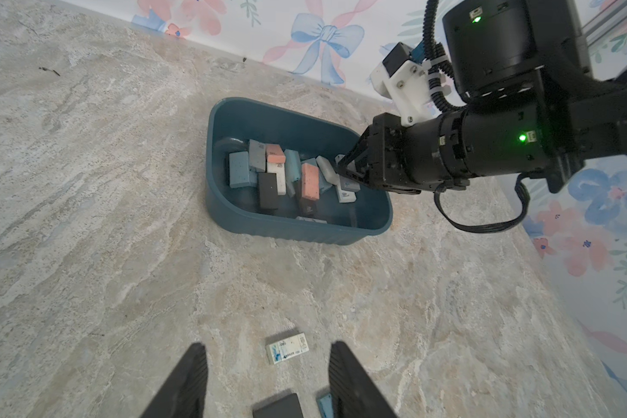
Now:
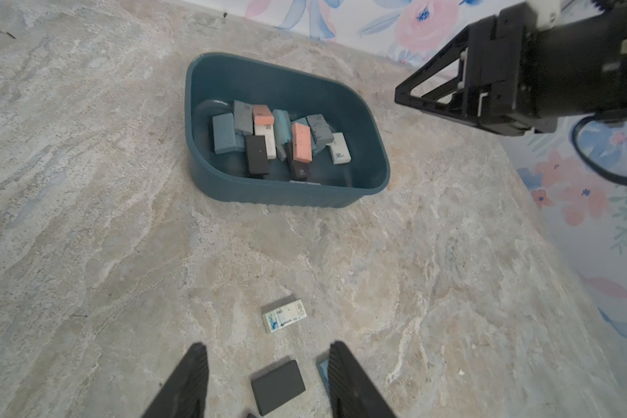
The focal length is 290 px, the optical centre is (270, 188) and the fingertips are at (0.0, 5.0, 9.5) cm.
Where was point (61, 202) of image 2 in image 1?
[88, 225]
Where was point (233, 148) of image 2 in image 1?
[246, 184]
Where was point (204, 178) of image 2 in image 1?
[218, 210]
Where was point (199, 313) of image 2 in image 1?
[206, 339]
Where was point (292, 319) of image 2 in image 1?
[295, 352]
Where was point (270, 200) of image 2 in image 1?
[278, 234]
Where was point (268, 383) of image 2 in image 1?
[269, 414]
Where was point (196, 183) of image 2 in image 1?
[210, 214]
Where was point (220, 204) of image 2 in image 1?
[231, 235]
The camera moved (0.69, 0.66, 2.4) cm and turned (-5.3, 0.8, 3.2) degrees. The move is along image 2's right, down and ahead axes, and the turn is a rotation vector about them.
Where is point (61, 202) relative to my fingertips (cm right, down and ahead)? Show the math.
Same point in image 1: (88, 225)
Lens distortion: small
Corrected for the turn = (88, 225) rotated by (5.3, -0.8, -3.2) degrees = (86, 208)
Shift in x = 86 - 61 = 25 px
Pixels from centre = 86 - 270 = -184 px
Depth = (focal length * move right - pixels from centre * move ahead) / shift = (290 * 0.69 - (-184) * 2.4) / 25 = (200.1 - (-441.6)) / 25 = 641.7 / 25 = 25.7 cm
Right of the camera = (x - centre x) * depth / focal length = (61 - 270) * 25.7 / 290 = -18.5 cm
Down from the camera = (y - centre y) * depth / focal length = (202 - 188) * 25.7 / 290 = 1.2 cm
Offset = (right, down, depth) - fingertips = (-18.5, 1.2, 25.7) - (0.0, 5.0, 9.5) = (-18.5, -3.8, 16.2) cm
Would the fingertips close on that exact spot? no
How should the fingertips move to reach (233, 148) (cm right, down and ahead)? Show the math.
Same point in image 1: (246, 184)
Lens distortion: small, but non-square pixels can throw off triangulation
Depth by eye ~ 32.8 cm
Right of the camera ~ -4.2 cm
Down from the camera ~ -4.2 cm
Offset = (right, down, depth) - fingertips = (-4.2, -4.2, 32.8) - (0.0, 5.0, 9.5) = (-4.2, -9.2, 23.3) cm
Would the fingertips close on that exact spot? no
